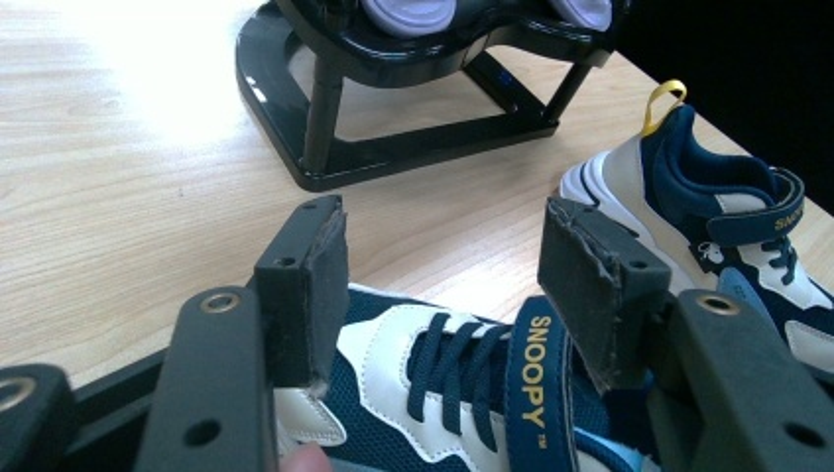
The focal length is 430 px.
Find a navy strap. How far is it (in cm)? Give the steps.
Pixel: (754, 227)
Endpoints: (724, 245), (803, 185)
Span in the image = sqrt((803 - 724)^2 + (245 - 185)^2) = 99 px
Real span: about 6.0 cm
Distance = focal length * real span / span in the image = 430 * 6.0 / 99 = 26.1 cm
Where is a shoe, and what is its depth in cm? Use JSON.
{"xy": [707, 205], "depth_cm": 27.0}
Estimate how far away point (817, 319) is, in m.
0.276
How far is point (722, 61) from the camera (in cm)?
68.0
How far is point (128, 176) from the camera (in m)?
0.248
